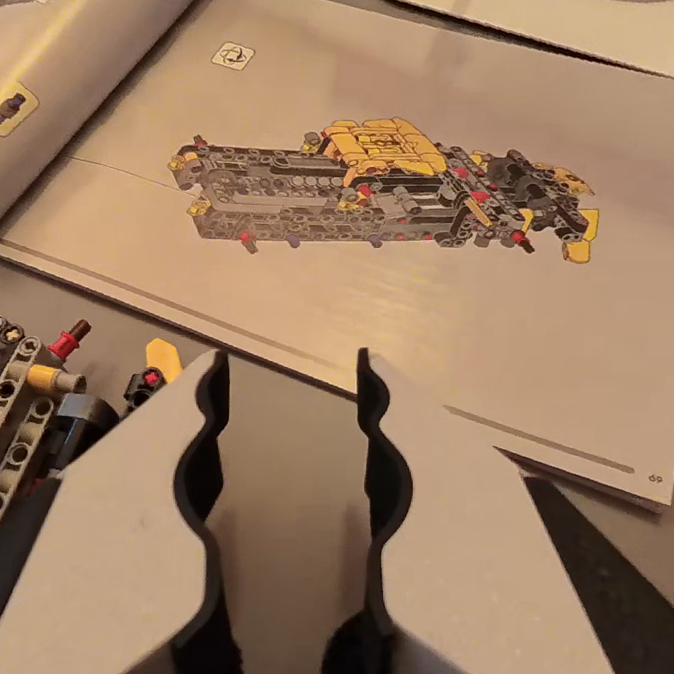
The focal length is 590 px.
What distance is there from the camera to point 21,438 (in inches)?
6.78

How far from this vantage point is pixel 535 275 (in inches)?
8.88

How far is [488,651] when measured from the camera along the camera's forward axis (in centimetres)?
6.4

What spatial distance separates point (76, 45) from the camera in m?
0.252

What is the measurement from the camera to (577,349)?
209 mm

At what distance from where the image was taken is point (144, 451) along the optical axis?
9.6cm

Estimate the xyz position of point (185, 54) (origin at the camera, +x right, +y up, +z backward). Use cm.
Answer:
(-7.1, 12.6, -29.0)

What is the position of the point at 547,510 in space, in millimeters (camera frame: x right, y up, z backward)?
(31, -27, -86)

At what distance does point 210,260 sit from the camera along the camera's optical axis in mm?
228

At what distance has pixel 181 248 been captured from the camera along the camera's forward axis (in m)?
0.231

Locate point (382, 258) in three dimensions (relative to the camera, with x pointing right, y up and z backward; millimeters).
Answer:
(17, 26, -230)

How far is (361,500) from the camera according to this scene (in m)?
0.180
